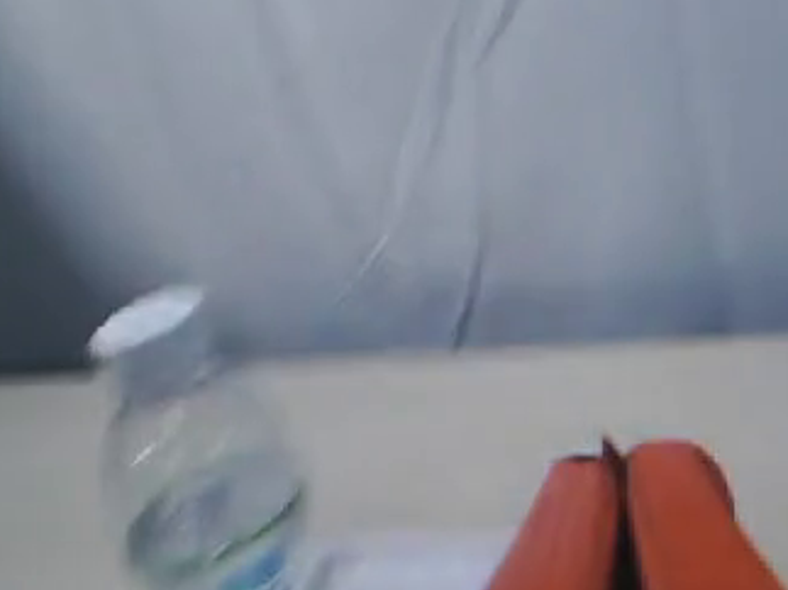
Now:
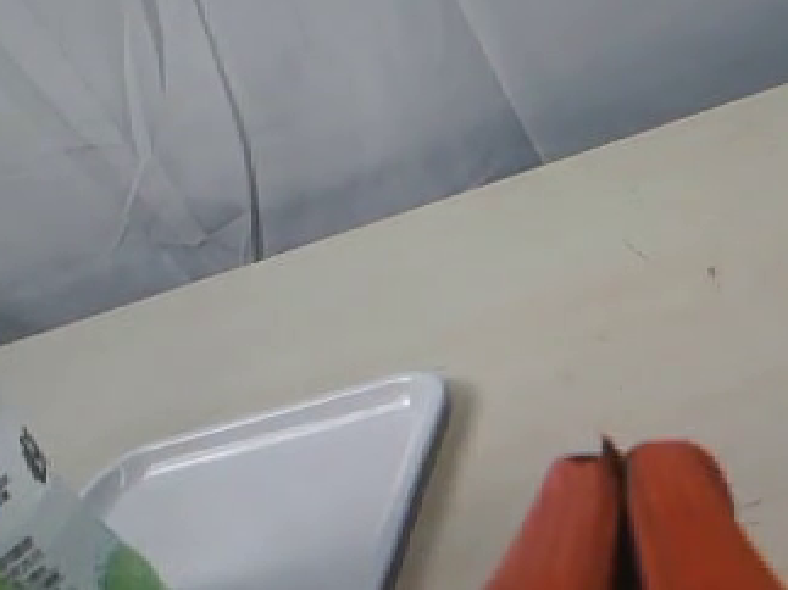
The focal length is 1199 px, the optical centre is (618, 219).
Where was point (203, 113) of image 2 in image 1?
[452, 204]
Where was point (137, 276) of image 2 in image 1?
[354, 319]
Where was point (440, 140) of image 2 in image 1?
[652, 278]
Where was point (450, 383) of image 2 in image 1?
hidden
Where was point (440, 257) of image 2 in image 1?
[640, 409]
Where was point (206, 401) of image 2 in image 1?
[416, 491]
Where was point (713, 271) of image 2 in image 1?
out of view
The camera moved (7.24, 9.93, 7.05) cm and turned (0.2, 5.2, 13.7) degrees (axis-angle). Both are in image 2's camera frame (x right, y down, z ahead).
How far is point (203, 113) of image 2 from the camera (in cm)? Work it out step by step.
In image 1: (452, 204)
Lens distortion: small
Corrected for the turn = (452, 204) rotated by (-0.2, -5.2, -13.7) degrees = (342, 261)
Disparity in y = 261 − 113 = 148 px
Pixels from centre = 261 − 219 = 42 px
Depth = (focal length × move down − pixels from centre × move ahead) / disparity = (1199 × 9.93 − 42 × 7.05) / 148 = (11906.07 − 296.1) / 148 = 11609.97 / 148 = 78.4 cm
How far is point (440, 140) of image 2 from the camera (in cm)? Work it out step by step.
In image 1: (652, 278)
Lens distortion: small
Corrected for the turn = (652, 278) rotated by (-0.2, -5.2, -13.7) degrees = (558, 285)
Disparity in y = 285 − 140 = 145 px
Pixels from centre = 285 − 219 = 66 px
Depth = (focal length × move down − pixels from centre × move ahead) / disparity = (1199 × 9.93 − 66 × 7.05) / 145 = (11906.07 − 465.3) / 145 = 11440.77 / 145 = 78.9 cm
